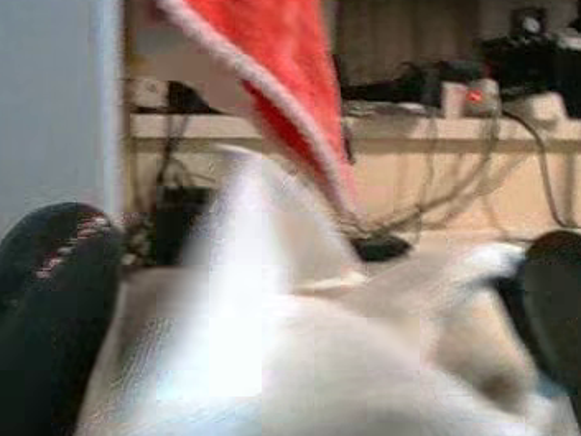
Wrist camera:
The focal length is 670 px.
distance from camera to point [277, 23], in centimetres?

42.1

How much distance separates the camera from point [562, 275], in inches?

3.7

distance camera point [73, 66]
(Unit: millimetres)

269

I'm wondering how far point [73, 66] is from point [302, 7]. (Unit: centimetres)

20.7

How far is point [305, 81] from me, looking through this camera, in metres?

0.432

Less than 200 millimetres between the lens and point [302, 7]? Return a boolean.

False

